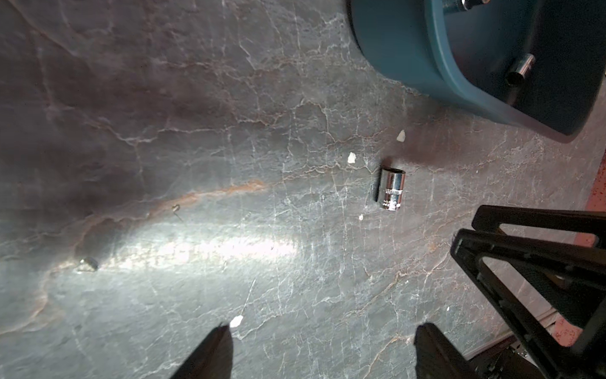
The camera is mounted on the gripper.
1. How much more distant from the viewpoint is the point at (x=367, y=302) than the point at (x=253, y=39)?
Looks like 99mm.
2. the point at (x=244, y=167) or the point at (x=589, y=55) nearer to camera
Should be the point at (x=244, y=167).
3. For this image, determine the depth of the point at (x=318, y=121).
It's roughly 166mm from the lens.
4. Quick one: depth of the point at (x=596, y=65)?
The point at (x=596, y=65) sits about 220mm away.
5. What's the distance from my viewpoint to the point at (x=281, y=374)?
About 203mm from the camera.
6. How far is the point at (x=596, y=65) located from the point at (x=589, y=55)?
Around 10mm.
7. Please compute the straight-line distance between the point at (x=367, y=302) and the point at (x=244, y=167).
Around 153mm, point to point.
